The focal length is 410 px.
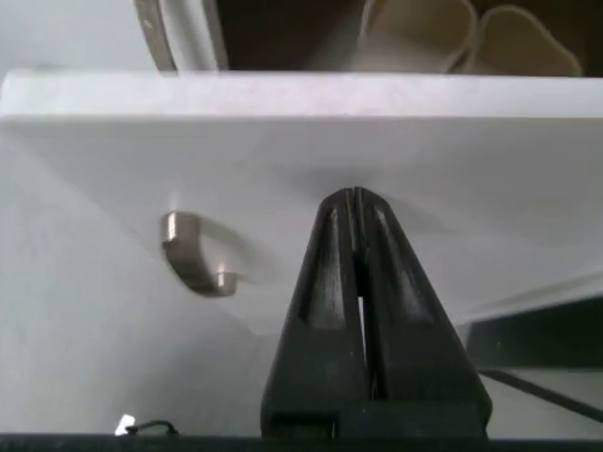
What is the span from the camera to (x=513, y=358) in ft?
2.214

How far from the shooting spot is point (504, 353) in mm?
698

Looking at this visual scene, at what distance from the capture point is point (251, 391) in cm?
85.2

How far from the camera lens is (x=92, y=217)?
883mm

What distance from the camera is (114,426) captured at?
0.805 meters
